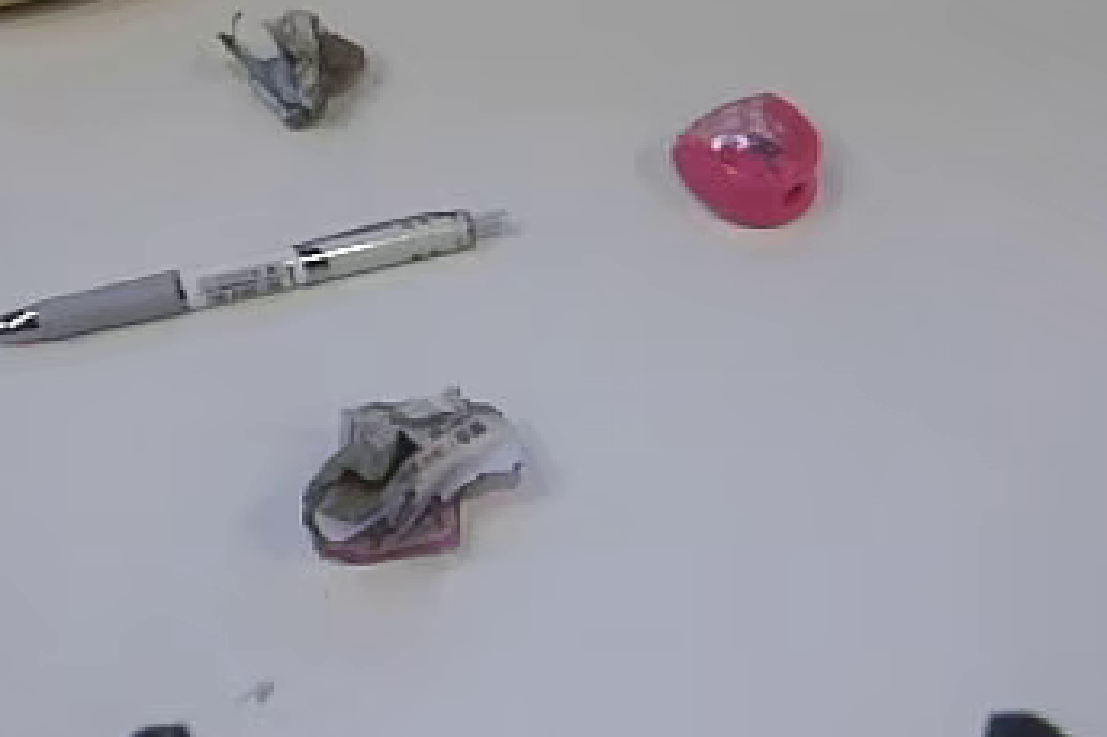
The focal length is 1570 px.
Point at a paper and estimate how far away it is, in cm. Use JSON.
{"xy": [384, 497], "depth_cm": 37.7}
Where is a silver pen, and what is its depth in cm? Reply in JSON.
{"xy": [429, 236], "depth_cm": 45.3}
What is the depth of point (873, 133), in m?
0.48
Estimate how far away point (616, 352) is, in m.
0.43
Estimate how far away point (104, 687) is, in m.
0.38
